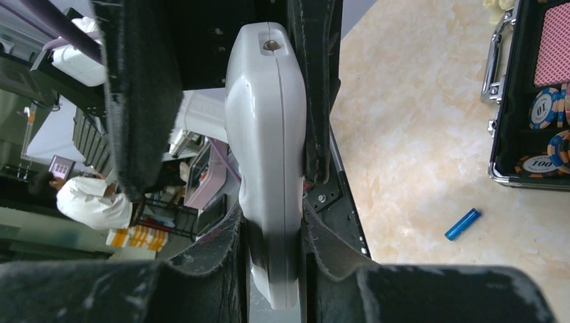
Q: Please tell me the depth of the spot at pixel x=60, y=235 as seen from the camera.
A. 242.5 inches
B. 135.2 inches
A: B
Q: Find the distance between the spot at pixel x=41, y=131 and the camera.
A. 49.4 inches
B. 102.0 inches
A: B
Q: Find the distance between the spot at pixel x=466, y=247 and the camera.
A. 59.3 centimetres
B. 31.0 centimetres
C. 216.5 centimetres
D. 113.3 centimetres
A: B
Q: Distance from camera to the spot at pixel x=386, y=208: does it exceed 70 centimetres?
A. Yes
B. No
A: B
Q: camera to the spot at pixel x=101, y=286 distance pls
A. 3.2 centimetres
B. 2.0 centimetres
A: A
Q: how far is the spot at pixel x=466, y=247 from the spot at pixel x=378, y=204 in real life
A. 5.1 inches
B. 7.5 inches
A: A
